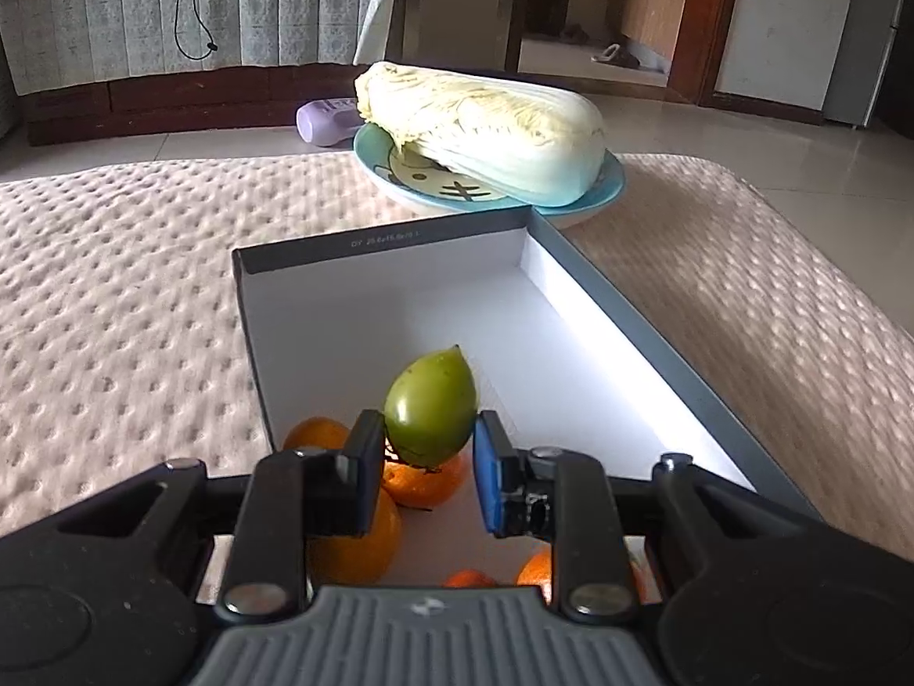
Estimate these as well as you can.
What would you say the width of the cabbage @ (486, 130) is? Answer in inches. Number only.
2.9
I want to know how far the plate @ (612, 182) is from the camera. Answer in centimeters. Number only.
41.1
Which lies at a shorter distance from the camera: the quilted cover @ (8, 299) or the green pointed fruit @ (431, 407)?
green pointed fruit
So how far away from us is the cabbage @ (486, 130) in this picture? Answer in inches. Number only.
15.3
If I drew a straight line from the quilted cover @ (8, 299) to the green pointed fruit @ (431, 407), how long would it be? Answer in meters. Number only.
0.305
